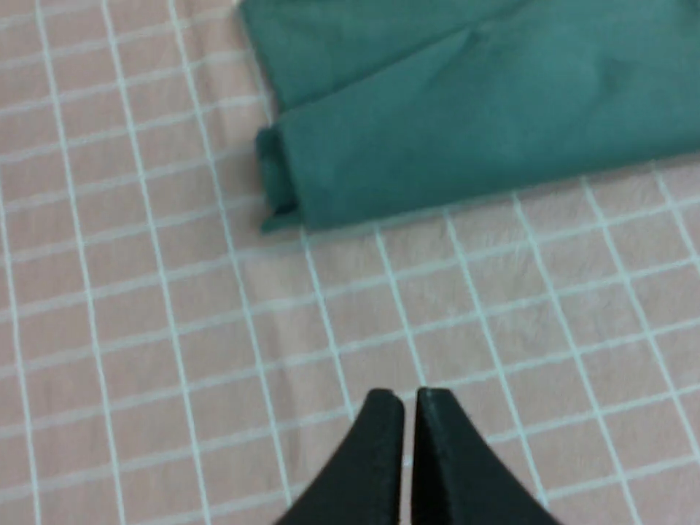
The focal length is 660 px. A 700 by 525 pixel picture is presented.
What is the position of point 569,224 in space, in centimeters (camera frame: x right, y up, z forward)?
(14.2, 2.5, 41.9)

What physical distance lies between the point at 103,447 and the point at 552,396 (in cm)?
26.9

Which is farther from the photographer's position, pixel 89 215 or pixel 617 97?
pixel 89 215

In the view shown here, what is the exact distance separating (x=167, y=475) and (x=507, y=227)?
0.257 m

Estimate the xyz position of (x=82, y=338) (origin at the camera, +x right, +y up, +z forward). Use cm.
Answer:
(-16.6, -4.8, 42.4)

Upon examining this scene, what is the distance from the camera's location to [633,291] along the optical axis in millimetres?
402

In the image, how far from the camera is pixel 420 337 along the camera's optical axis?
0.405 m

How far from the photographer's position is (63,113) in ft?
1.563

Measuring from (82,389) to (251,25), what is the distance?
0.271 m

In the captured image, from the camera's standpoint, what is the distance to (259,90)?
0.469 m

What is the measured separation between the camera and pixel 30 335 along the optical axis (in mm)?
428

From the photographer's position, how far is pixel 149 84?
478mm

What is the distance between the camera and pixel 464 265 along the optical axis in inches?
16.40

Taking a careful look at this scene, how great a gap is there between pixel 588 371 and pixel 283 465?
0.191m

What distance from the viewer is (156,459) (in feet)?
1.306

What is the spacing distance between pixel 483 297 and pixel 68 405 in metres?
0.262

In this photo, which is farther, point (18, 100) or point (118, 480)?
point (18, 100)

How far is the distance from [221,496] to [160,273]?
0.144 metres

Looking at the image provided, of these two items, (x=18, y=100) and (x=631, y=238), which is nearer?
(x=631, y=238)

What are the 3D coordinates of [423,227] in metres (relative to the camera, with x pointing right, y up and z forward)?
(0.048, 0.023, 0.427)

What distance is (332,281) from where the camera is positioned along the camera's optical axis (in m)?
0.421
